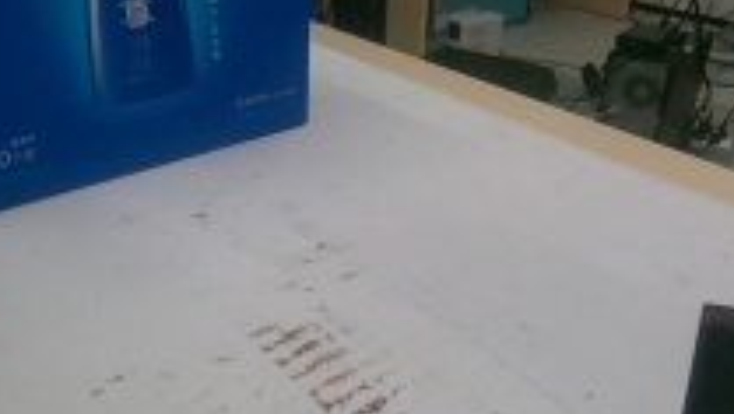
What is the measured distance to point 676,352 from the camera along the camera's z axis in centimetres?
33.5

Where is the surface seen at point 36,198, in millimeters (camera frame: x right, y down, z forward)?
(-206, -6, 458)

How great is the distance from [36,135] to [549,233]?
30.2 cm

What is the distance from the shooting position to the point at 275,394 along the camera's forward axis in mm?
307

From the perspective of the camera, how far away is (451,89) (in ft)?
2.08

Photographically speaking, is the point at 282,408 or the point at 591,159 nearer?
the point at 282,408

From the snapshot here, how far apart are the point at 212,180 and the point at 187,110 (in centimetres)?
5.5

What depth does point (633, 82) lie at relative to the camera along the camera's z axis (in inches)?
75.88

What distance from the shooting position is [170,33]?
18.96 inches

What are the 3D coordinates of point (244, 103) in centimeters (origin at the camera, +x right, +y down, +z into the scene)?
(-8.6, -7.1, 53.0)

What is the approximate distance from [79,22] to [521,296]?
0.29 meters

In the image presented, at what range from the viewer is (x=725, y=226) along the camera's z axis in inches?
17.41

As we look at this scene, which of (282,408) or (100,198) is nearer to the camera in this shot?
(282,408)

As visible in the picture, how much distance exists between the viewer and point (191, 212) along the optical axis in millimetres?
446

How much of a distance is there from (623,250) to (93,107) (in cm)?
31.5

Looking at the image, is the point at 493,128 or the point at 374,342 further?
the point at 493,128

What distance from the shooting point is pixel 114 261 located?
396mm

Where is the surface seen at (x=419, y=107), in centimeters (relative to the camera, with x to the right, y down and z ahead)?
(3.7, -7.4, 59.6)

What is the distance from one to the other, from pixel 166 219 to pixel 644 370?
262 millimetres

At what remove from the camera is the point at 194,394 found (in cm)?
30.5
